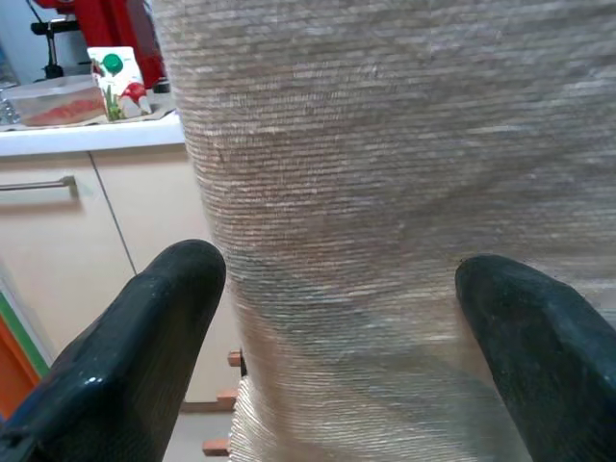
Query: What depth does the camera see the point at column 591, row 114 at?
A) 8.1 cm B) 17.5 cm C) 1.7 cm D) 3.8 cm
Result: A
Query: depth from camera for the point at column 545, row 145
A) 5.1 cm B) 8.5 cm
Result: B
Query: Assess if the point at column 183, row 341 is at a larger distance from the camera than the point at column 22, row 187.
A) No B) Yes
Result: A
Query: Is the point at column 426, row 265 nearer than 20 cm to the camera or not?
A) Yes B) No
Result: A
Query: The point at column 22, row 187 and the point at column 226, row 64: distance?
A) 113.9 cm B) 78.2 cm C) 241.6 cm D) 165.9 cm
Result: B
